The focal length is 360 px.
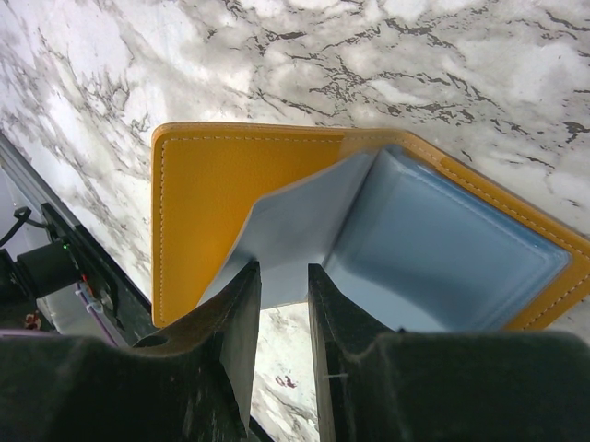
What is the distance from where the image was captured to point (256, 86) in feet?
0.556

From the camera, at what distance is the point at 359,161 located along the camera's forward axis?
128mm

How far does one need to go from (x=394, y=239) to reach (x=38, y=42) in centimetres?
37.2

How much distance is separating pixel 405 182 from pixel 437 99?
0.029 metres

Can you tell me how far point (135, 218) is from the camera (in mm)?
325

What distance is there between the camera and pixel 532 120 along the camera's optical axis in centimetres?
10.4

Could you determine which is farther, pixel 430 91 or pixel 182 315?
pixel 182 315

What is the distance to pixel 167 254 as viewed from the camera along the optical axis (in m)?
0.131

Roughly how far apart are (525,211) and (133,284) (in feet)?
1.343

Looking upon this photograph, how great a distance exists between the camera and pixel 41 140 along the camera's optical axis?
1.410 ft

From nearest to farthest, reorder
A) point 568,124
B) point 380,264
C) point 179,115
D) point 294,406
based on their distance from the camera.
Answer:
point 568,124 < point 380,264 < point 179,115 < point 294,406

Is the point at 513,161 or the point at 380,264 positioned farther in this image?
the point at 380,264

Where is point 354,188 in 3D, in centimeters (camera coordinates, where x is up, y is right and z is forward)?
(1.3, 2.1, 13.7)

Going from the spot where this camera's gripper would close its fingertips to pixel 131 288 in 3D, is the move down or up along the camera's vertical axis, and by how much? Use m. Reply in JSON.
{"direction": "down", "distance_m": 0.056}

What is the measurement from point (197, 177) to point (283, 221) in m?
0.036

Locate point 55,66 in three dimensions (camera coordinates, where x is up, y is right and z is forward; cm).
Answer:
(14.0, -21.5, 31.7)

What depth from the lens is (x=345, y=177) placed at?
0.130 m

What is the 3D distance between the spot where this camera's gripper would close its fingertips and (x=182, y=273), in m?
0.040

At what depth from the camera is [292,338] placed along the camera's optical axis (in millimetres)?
228

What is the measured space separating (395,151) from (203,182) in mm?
68

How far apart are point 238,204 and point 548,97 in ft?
0.324

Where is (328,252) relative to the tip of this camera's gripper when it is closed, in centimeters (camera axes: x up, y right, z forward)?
(0.6, 2.0, 1.4)

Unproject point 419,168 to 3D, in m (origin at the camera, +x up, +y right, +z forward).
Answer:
(0.019, 0.042, 0.123)

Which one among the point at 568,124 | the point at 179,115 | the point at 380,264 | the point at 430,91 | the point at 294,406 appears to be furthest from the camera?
the point at 294,406

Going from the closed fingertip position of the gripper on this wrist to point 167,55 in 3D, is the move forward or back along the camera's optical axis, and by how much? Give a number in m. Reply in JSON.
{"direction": "forward", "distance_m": 0.057}

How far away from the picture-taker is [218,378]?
7.5 centimetres

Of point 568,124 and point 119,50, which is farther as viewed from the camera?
point 119,50
